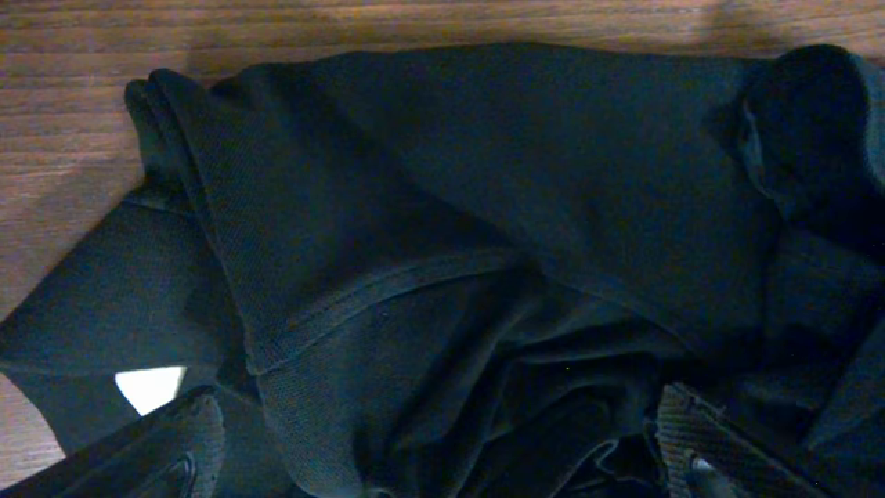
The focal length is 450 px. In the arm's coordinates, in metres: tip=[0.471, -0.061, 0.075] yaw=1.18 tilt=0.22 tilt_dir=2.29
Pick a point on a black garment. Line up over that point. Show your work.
Black garment: pixel (477, 240)
Going straight down, the gripper lands at: (429, 327)
Gap right in the picture ≈ 0.016 m
Gap up in the picture ≈ 0.023 m
Picture right, in the arm's axes = (cos(yaw), sin(yaw)) = (cos(1.18), sin(1.18)) = (0.381, 0.925)
Picture up, in the arm's axes = (-sin(yaw), cos(yaw)) = (-0.925, 0.381)
Move = gap right × picture right + gap up × picture up = 0.016 × (0.381, 0.925) + 0.023 × (-0.925, 0.381) = (-0.015, 0.024) m
Goal = tip + move = (0.471, -0.061) + (-0.015, 0.024) = (0.456, -0.037) m
Length of the move = √((-0.015)² + 0.024²) = 0.028 m
Already lined up (within 0.02 m)? 0.028 ≥ 0.02, so no
